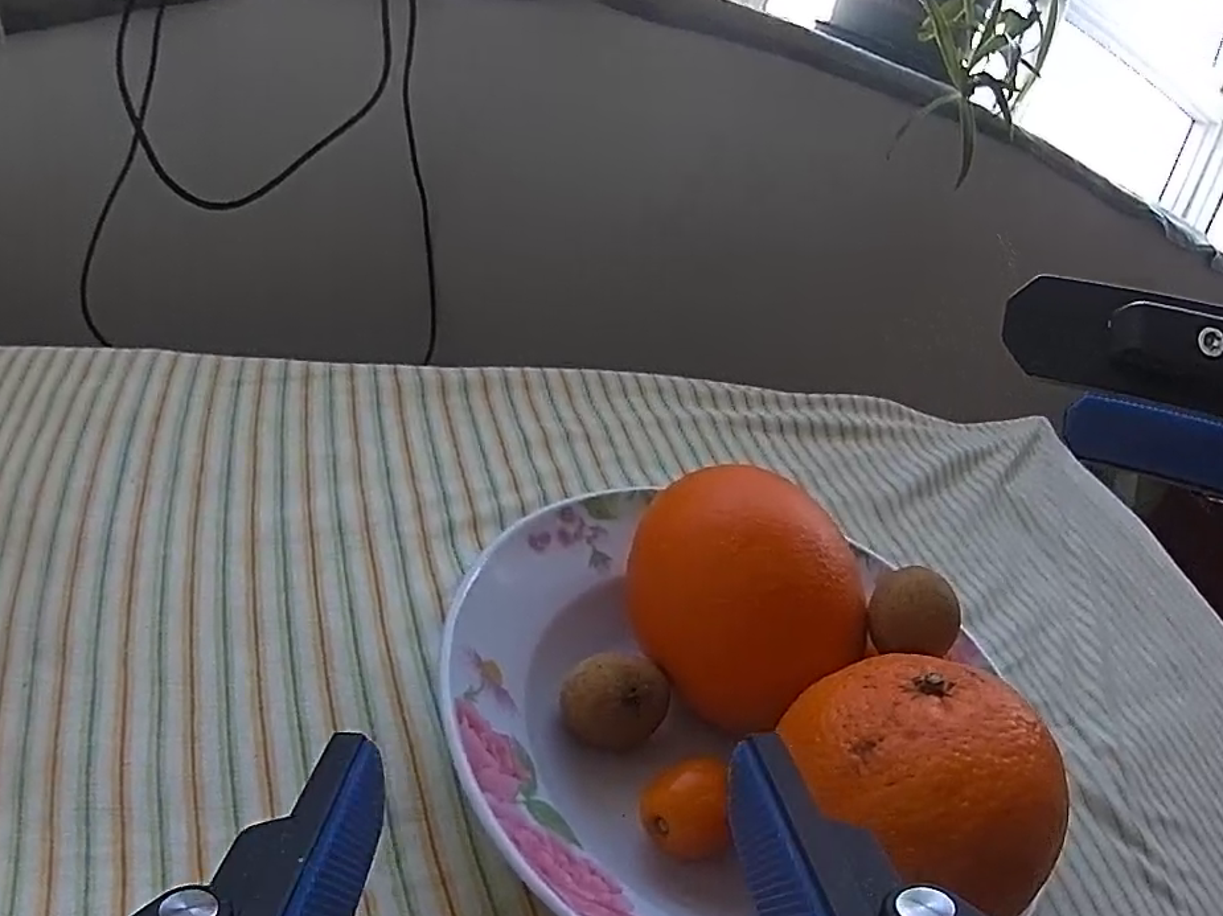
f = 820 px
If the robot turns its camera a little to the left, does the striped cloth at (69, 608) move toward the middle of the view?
yes
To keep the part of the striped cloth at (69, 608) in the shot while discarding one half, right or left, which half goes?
right
